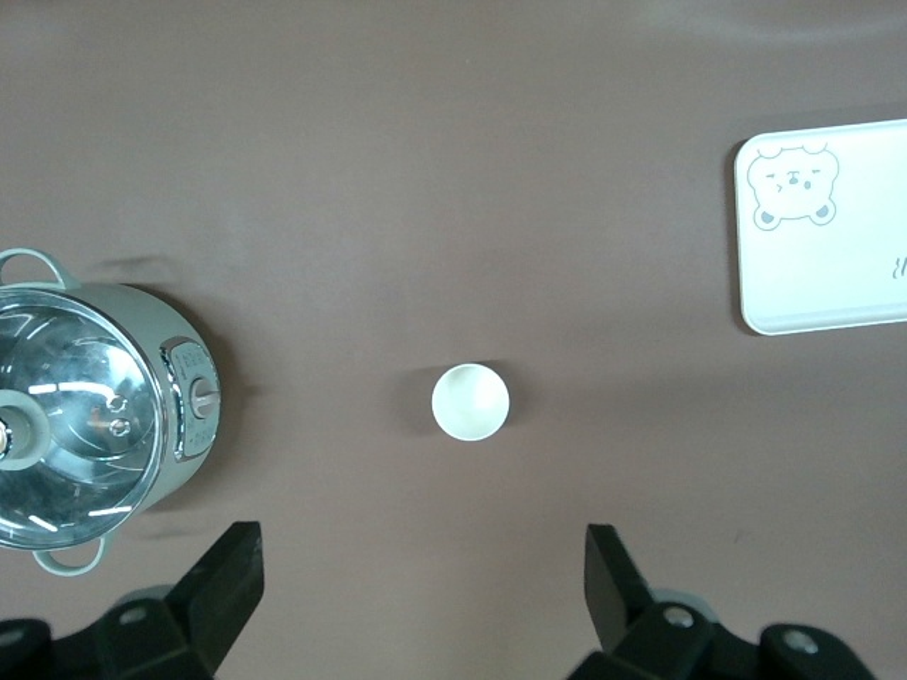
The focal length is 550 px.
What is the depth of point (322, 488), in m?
0.639
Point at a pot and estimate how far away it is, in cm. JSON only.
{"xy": [111, 386], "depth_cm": 55.3}
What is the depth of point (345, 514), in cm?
64.2
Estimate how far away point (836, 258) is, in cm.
61.5
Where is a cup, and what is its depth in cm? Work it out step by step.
Pixel: (471, 400)
Edge pixels: (443, 375), (497, 429)
Span in pixels = √((497 - 443)² + (429 - 375)²) = 76 px
Actual span ≈ 7.6 cm
Distance from the camera = focal length · actual span / span in pixels = 550 · 7.6 / 76 = 55.0 cm
